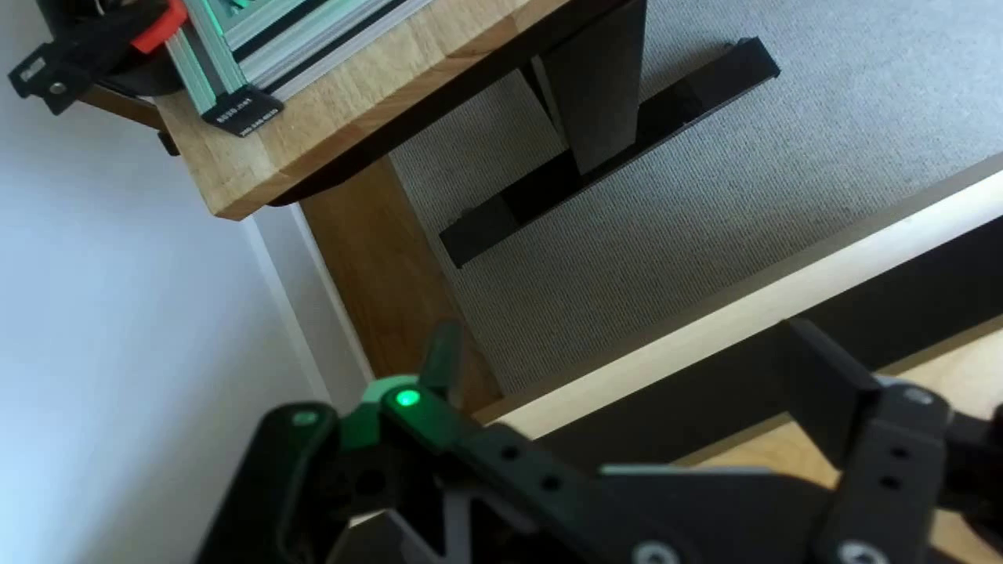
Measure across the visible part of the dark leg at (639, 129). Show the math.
Real size ≈ 61.3 cm
Edges: (445, 247), (768, 52)
Apparent size = √((768 − 445)² + (247 − 52)²) = 377 px
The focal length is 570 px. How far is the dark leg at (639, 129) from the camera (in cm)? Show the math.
Depth = focal length × real size ÷ apparent size = 570 × 61.3 ÷ 377 = 92.7 cm
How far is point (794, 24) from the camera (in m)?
1.02
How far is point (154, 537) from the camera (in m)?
0.58
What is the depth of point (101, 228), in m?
0.70
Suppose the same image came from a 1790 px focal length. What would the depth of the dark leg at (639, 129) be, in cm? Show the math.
Depth = focal length × real size ÷ apparent size = 1790 × 61.3 ÷ 377 = 291.1 cm
